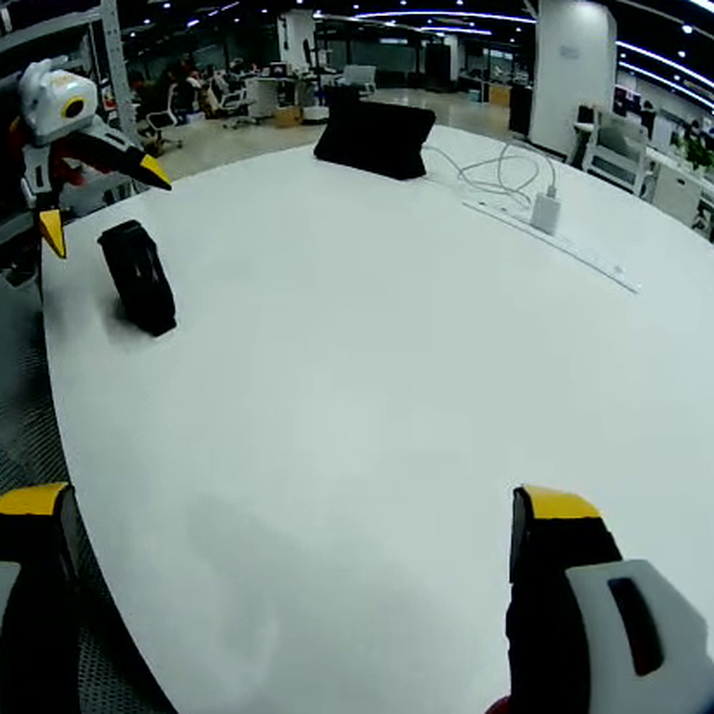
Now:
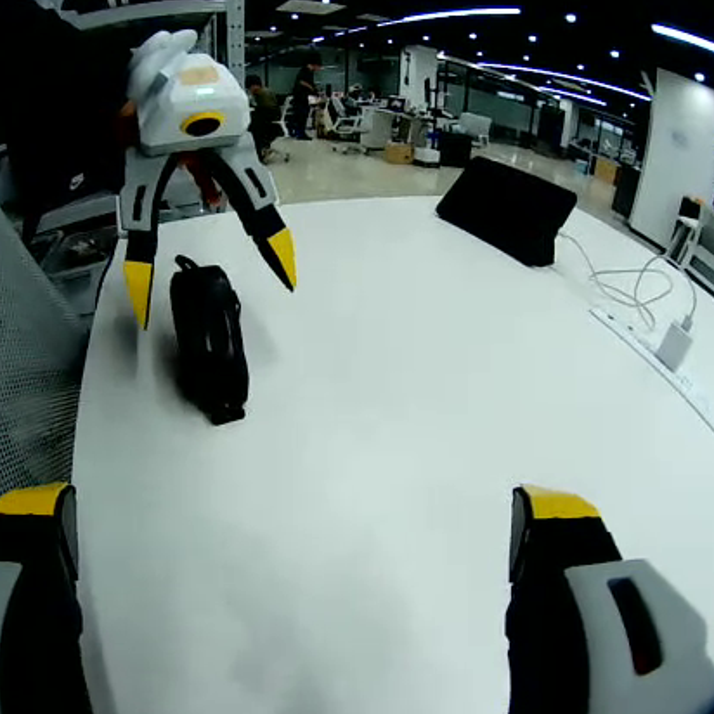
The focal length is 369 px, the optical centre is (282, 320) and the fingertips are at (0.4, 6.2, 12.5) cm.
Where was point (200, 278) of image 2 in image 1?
[120, 231]
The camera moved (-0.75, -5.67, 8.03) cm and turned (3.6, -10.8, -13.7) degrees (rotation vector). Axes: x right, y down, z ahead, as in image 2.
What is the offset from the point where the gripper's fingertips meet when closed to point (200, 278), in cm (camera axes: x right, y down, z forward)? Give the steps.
Match in image 1: (120, 231)
Lens distortion: too large to triangulate
Depth ≈ 25.0 cm
Right of the camera ≈ -5.7 cm
Down from the camera ≈ -3.0 cm
Offset = (right, down, depth) − fingertips = (-5.7, -3.0, 25.0) − (0.4, 6.2, 12.5) = (-6.1, -9.2, 12.5) cm
If I closed now, would that point be between the fingertips? no
